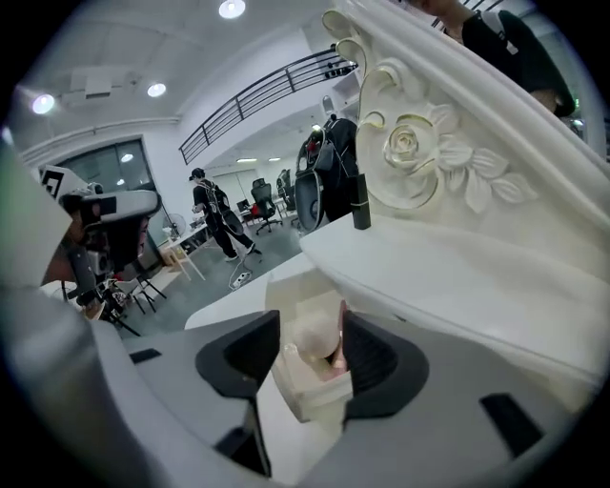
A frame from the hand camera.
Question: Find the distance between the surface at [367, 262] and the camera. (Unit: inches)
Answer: 5.5 inches

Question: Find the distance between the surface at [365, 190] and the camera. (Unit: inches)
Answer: 6.8 inches

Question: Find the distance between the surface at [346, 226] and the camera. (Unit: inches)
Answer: 8.7 inches

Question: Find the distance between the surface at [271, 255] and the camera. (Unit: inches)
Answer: 88.9 inches

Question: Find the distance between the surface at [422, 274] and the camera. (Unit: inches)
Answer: 4.0 inches

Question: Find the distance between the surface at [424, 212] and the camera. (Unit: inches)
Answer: 6.0 inches

